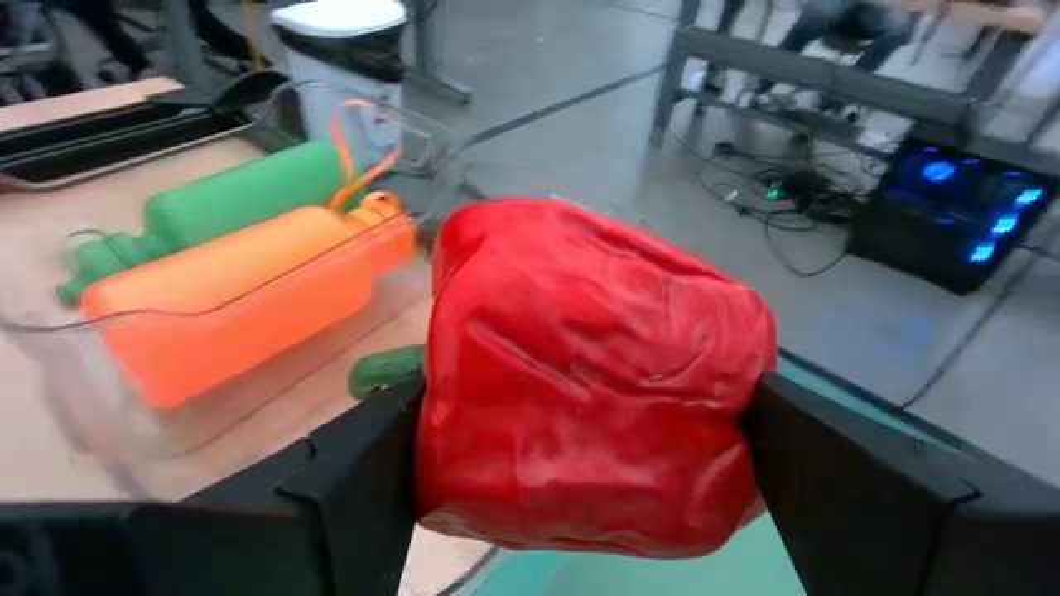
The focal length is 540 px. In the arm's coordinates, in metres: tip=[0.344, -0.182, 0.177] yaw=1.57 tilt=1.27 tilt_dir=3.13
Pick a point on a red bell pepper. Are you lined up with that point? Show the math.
Red bell pepper: at (590, 398)
Spot straight below the gripper: (584, 394)
Offset right in the image ~ -0.003 m
Offset up in the image ~ -0.022 m
Image right, in the arm's axes = (cos(yaw), sin(yaw)) = (cos(1.57), sin(1.57)) = (0.001, 1.000)
Image up, in the arm's axes = (-sin(yaw), cos(yaw)) = (-1.000, 0.001)
Move = offset right * image right + offset up * image up = -0.003 * (0.001, 1.000) + (-0.022) * (-1.000, 0.001) = (0.022, -0.003) m
Target = tip + move = (0.344, -0.182) + (0.022, -0.003) = (0.366, -0.185) m
Distance to move = sqrt(0.022**2 + (-0.003)**2) = 0.022 m
Lined up (within 0.02 m)? 0.022 >= 0.02, so no
